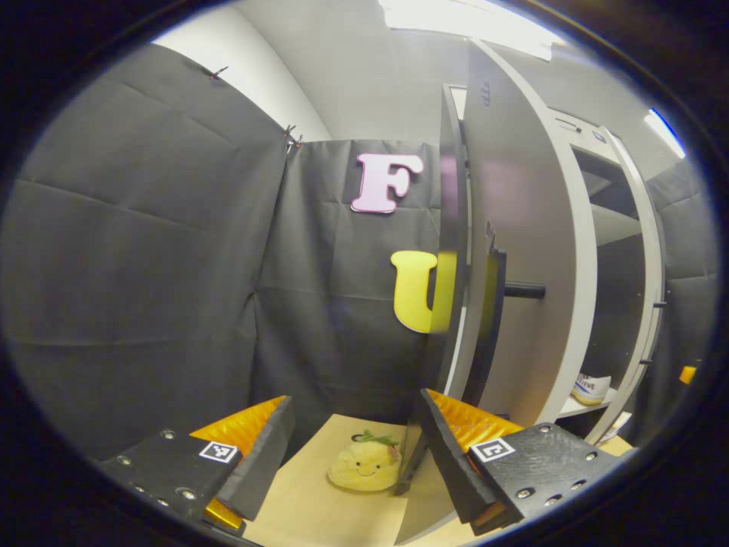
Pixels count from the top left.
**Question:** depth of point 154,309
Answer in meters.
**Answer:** 0.465

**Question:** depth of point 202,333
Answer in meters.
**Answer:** 0.617

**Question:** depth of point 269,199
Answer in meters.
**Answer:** 0.925

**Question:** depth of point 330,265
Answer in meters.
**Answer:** 0.917

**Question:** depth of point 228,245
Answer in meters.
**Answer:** 0.731

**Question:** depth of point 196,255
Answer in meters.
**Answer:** 0.606

